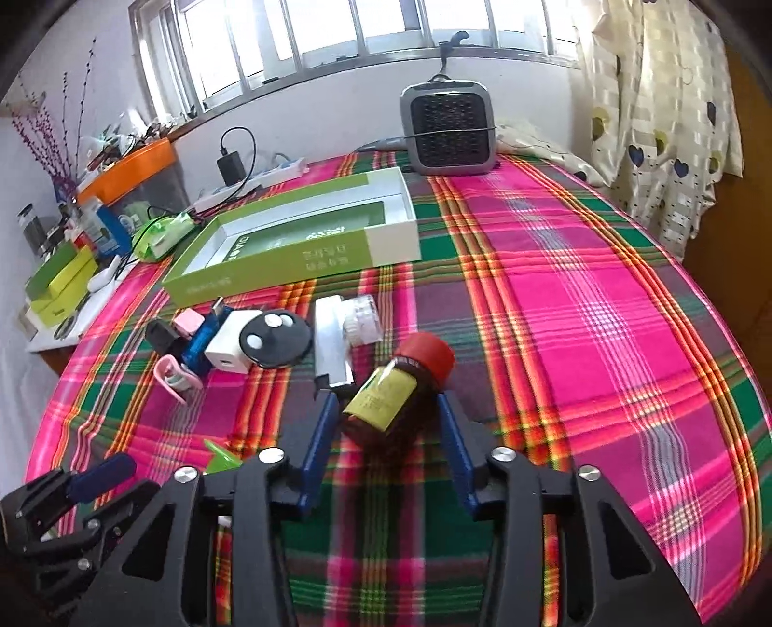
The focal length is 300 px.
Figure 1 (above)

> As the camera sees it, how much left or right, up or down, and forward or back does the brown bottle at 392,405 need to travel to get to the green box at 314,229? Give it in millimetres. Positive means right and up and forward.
(-76, +131, +183)
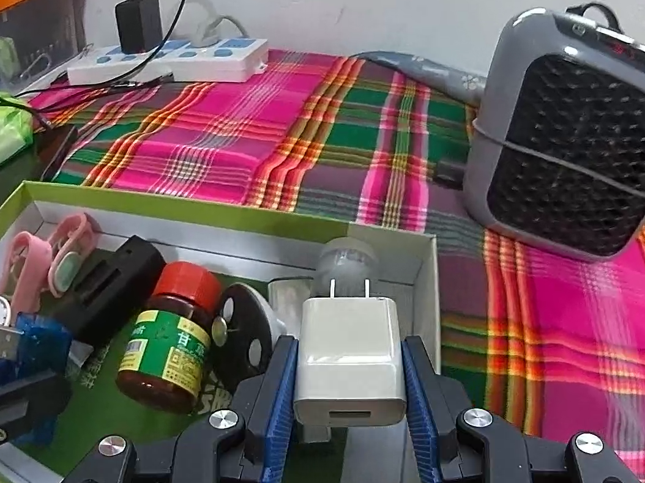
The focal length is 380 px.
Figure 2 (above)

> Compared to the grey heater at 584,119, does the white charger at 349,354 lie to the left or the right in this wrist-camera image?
left
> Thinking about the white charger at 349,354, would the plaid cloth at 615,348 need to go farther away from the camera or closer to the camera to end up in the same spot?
closer
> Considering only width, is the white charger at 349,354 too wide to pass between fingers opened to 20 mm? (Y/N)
Y.
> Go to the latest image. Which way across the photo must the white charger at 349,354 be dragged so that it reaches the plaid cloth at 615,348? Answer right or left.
right
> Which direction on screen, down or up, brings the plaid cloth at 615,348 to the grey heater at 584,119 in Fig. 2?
up
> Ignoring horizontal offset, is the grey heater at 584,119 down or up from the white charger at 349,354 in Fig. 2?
up
